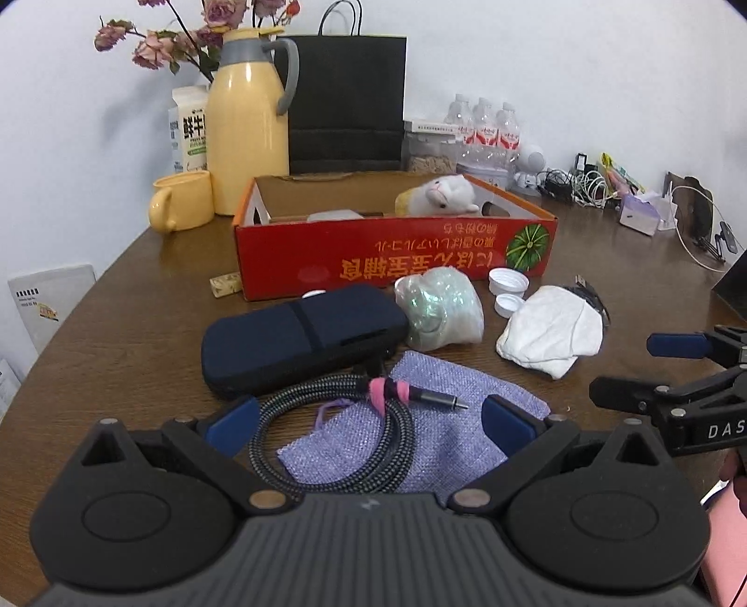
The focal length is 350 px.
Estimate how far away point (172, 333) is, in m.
0.259
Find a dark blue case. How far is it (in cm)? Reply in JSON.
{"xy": [299, 334], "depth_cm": 21.4}
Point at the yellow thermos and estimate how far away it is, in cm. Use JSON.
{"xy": [247, 122], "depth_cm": 44.4}
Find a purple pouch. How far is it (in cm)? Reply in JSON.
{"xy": [420, 439], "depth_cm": 17.5}
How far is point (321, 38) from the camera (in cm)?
50.8
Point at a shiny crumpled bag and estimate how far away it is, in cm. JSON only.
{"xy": [439, 307], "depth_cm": 22.6}
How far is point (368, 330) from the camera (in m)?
0.221
